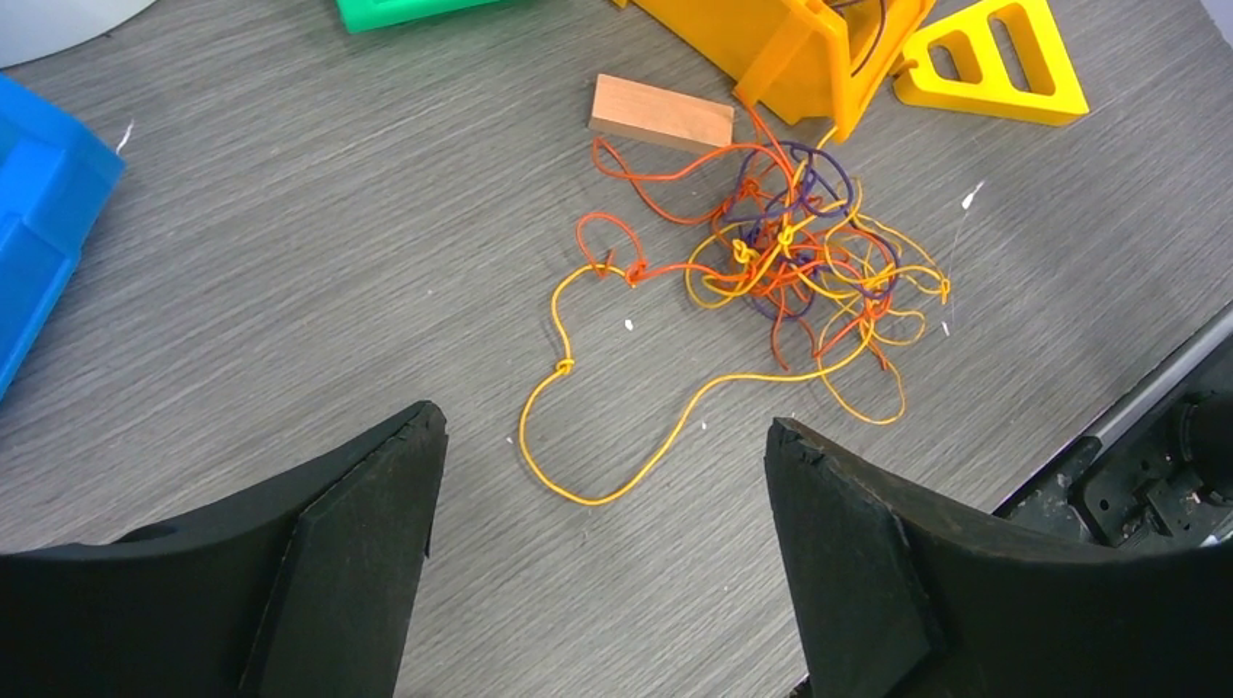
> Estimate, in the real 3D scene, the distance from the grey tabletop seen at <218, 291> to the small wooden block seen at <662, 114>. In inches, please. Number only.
8.9
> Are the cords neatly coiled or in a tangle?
Most of them are in a messy tangle, with a loop trailing out.
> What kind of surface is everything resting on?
A grey surface with a wood-grain look
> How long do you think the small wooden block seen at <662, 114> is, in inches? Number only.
3.0
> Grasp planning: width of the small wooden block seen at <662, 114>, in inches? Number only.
1.1
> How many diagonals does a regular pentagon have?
A regular pentagon has five diagonals.
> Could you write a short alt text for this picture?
Knotted orange, yellow and purple cords lie beside a wooden block and colourful plastic pieces, with two dark gripper fingers in front.
